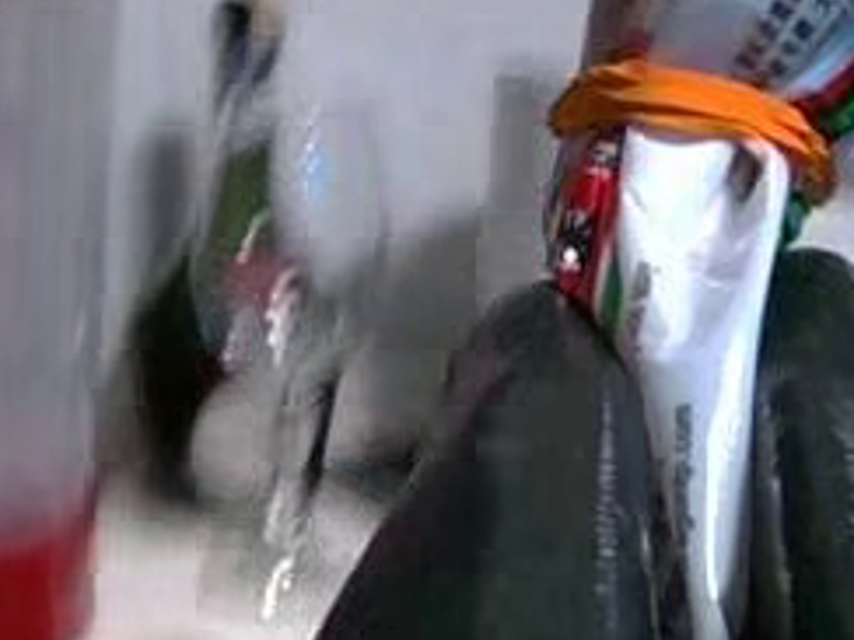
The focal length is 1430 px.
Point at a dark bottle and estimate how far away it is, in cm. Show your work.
Pixel: (194, 330)
Endpoints: (149, 489), (279, 9)
Size in pixels = √((279 - 149)² + (489 - 9)²) = 497 px
Real size ≈ 21.3 cm
Depth = focal length × real size / size in pixels = 1430 × 21.3 / 497 = 61.3 cm
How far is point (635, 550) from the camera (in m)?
0.065
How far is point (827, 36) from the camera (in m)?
0.092
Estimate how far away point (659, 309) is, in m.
0.081
